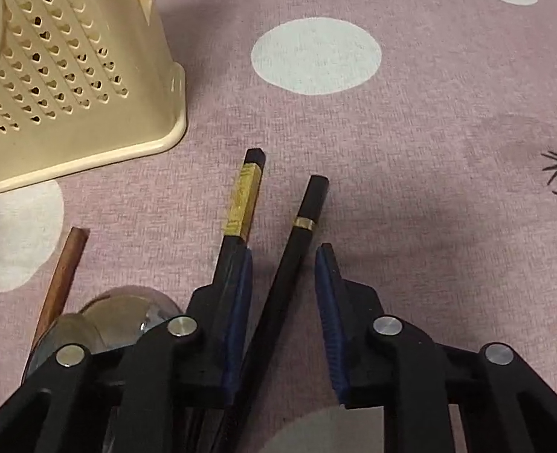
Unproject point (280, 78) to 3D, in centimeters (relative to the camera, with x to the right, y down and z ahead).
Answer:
(0.1, -7.4, 17.6)

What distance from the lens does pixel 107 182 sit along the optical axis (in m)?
0.158

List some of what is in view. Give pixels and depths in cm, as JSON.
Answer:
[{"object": "black chopsticks", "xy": [243, 208], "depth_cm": 14.1}]

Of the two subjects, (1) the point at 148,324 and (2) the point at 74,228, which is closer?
(1) the point at 148,324

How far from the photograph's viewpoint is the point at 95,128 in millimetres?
144

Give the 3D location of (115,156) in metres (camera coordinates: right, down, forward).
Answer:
(-0.076, -0.030, 0.159)

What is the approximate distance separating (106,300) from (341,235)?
9.2 centimetres

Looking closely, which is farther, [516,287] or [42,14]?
[516,287]

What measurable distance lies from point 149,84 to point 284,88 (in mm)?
68

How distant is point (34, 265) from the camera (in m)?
0.142

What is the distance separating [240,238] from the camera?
13.6cm

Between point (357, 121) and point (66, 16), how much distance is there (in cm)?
12.7

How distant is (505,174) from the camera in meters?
0.140

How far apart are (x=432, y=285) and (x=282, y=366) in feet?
0.193

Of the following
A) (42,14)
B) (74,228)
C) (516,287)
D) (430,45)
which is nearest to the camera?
(42,14)

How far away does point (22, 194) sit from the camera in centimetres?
16.1

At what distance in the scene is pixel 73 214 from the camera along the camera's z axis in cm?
15.2

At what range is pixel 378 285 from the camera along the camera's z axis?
12.7 centimetres
